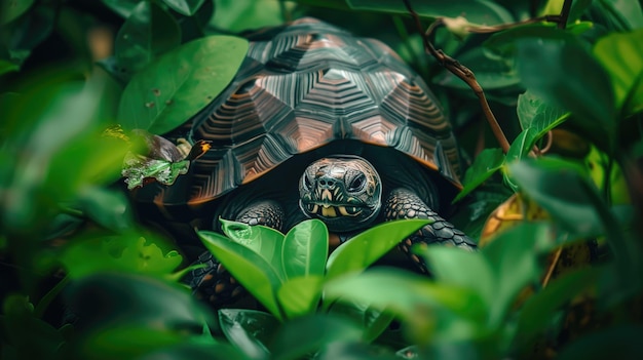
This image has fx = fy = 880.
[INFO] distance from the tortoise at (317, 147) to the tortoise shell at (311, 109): 3 cm
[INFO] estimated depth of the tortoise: 54 cm
